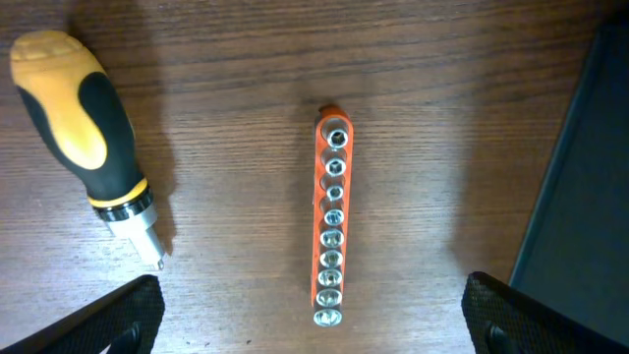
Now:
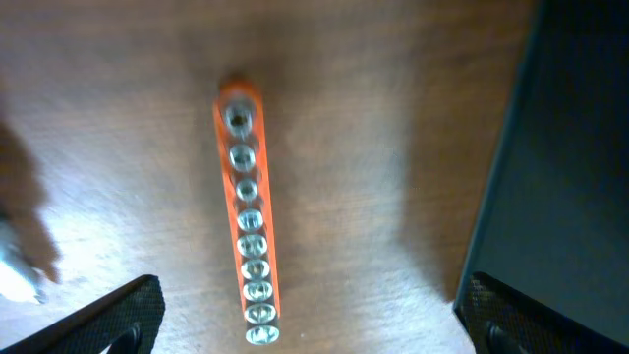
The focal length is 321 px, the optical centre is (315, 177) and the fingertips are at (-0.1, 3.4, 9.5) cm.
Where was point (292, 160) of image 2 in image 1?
[367, 172]
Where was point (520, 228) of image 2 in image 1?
[566, 245]
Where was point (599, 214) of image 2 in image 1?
out of view
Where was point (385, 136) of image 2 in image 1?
[446, 157]
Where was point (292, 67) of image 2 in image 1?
[375, 101]
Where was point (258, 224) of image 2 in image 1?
[339, 221]
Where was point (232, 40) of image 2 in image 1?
[333, 80]
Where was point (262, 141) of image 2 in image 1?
[349, 155]
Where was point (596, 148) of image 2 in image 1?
out of view
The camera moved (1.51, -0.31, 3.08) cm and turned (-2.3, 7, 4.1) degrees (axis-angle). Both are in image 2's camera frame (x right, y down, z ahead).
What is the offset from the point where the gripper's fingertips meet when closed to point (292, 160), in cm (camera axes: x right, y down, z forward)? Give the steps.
In image 1: (367, 172)
Lens distortion: small
Corrected for the turn = (367, 172) rotated by (2.3, -7, -4.1) degrees = (326, 157)
Shift in x = 326 - 292 = 34 px
Pixels from centre = 326 - 315 = 11 px
Depth = (focal length * move right - pixels from centre * move ahead) / shift = (321 * 1.51 - 11 * 3.08) / 34 = (484.71 - 33.88) / 34 = 450.83 / 34 = 13.3 cm
Right of the camera = (x - centre x) * depth / focal length = (292 - 315) * 13.3 / 321 = -1.0 cm
Down from the camera = (y - centre y) * depth / focal length = (160 - 177) * 13.3 / 321 = -0.7 cm
Offset = (right, down, depth) - fingertips = (-1.0, -0.7, 13.3) - (-0.1, 3.4, 9.5) = (-0.9, -4.1, 3.8) cm
Is that point where the fingertips would close? no
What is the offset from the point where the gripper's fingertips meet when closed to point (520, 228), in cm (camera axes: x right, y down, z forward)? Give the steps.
In image 1: (566, 245)
Lens distortion: small
Corrected for the turn = (566, 245) rotated by (2.3, -7, -4.1) degrees = (510, 212)
Shift in y = 212 - 228 = -16 px
Pixels from centre = 212 - 177 = 35 px
Depth = (focal length * move down - pixels from centre * move ahead) / shift = (321 * (-0.31) - 35 * 3.08) / (-16) = (-99.51 - 107.8) / (-16) = -207.31 / (-16) = 13.0 cm
Right of the camera = (x - centre x) * depth / focal length = (520 - 315) * 13.0 / 321 = 8.3 cm
Down from the camera = (y - centre y) * depth / focal length = (228 - 177) * 13.0 / 321 = 2.1 cm
Offset = (right, down, depth) - fingertips = (8.3, 2.1, 13.0) - (-0.1, 3.4, 9.5) = (8.4, -1.3, 3.5) cm
Is that point where the fingertips would close? no
